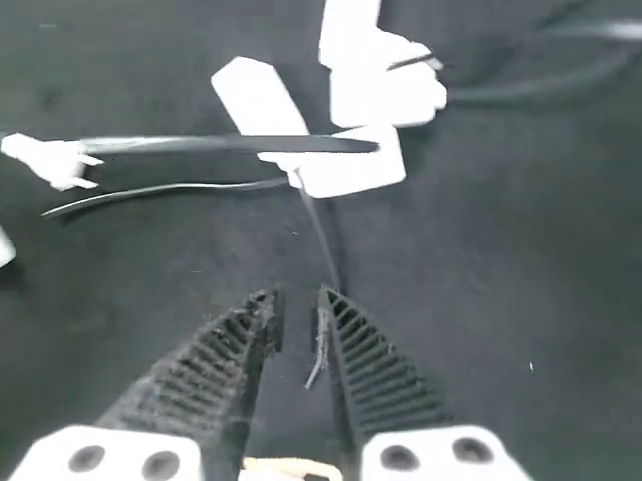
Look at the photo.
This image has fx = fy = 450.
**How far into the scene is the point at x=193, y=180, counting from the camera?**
Depth: 25.0 centimeters.

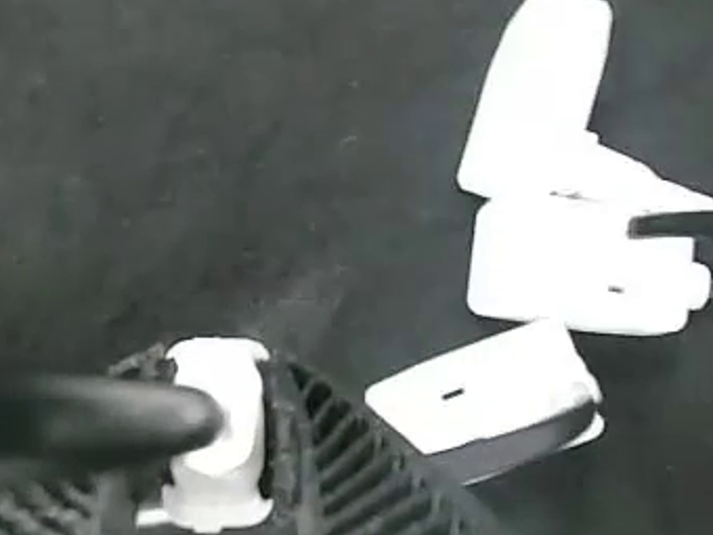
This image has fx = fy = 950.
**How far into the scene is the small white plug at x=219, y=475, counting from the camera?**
Depth: 12.4 centimeters.

